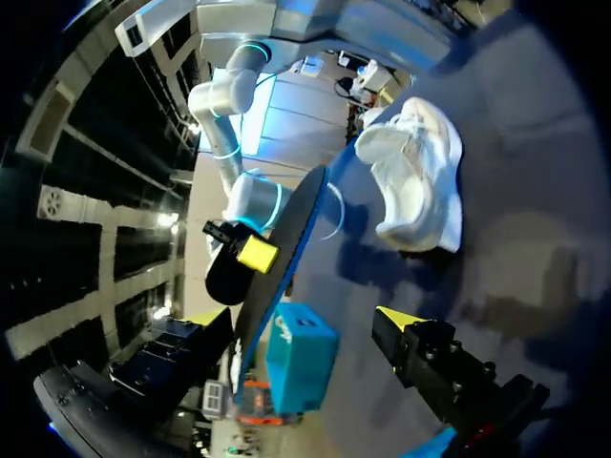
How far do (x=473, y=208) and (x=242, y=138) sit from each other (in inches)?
81.85

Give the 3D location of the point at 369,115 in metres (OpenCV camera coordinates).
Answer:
(0.646, -1.149, 1.654)

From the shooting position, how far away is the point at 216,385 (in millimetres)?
2258

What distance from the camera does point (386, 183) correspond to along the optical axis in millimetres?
291

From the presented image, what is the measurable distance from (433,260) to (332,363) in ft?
1.390

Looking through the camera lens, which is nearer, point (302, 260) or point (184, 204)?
point (302, 260)

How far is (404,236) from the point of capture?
0.745ft

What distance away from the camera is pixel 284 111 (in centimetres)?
224.8

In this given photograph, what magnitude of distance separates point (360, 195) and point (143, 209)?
5.914 metres

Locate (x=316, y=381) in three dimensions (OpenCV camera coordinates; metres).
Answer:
(0.038, 0.438, 0.482)

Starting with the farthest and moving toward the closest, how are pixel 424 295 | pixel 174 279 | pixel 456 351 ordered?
pixel 174 279, pixel 424 295, pixel 456 351

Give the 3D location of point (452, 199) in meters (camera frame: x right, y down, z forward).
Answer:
(0.211, -0.048, 0.228)

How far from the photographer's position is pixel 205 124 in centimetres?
47.5

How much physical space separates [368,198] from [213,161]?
215.1 centimetres

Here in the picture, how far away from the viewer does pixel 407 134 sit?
8.76 inches

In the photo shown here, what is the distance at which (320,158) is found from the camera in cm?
240.3

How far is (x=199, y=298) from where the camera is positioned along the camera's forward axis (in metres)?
2.355

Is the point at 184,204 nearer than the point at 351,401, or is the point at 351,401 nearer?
the point at 351,401

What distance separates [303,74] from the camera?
2.327 metres

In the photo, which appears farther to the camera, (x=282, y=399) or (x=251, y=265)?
(x=282, y=399)

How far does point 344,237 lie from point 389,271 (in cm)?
25.8

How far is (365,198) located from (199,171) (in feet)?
7.155

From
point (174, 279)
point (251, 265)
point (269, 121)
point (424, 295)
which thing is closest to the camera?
point (251, 265)
